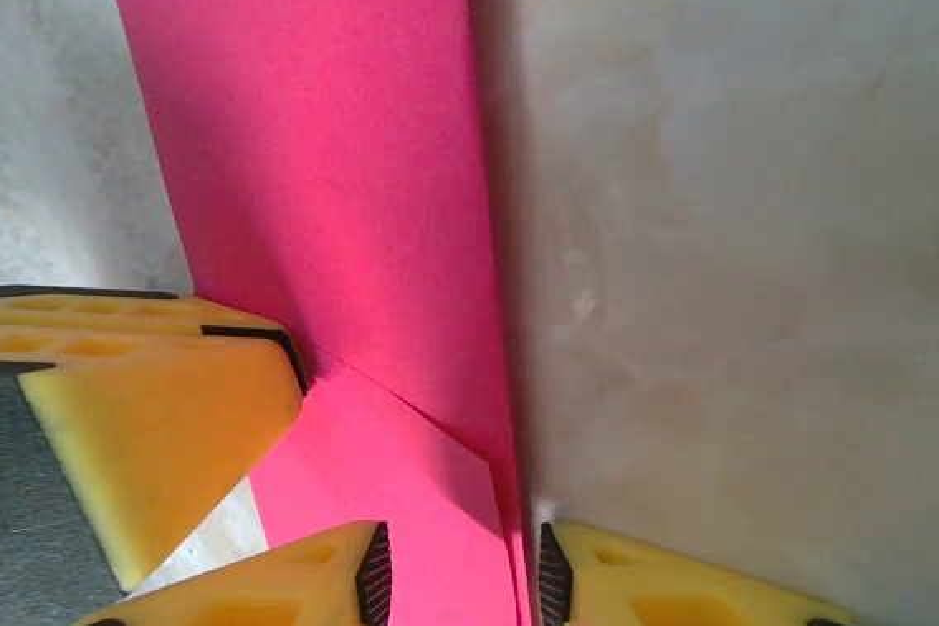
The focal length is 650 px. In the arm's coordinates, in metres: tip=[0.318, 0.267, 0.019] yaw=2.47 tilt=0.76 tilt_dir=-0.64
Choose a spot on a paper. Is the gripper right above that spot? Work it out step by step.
Paper: at (331, 151)
Spot straight below the gripper: (497, 526)
Error right in the picture ≈ -0.033 m
Error up in the picture ≈ 0.051 m
Picture right, in the arm's axes = (cos(yaw), sin(yaw)) = (cos(2.47), sin(2.47)) = (-0.783, 0.622)
Picture up, in the arm's axes = (-sin(yaw), cos(yaw)) = (-0.622, -0.783)
Move = error right × picture right + error up × picture up = -0.033 × (-0.783, 0.622) + 0.051 × (-0.622, -0.783) = (-0.006, -0.060) m
New position = tip + move = (0.318, 0.267) + (-0.006, -0.060) = (0.312, 0.207) m
Length of the move = √((-0.006)² + (-0.060)²) = 0.060 m
Lined up (within 0.02 m)? 0.060 ≥ 0.02, so no
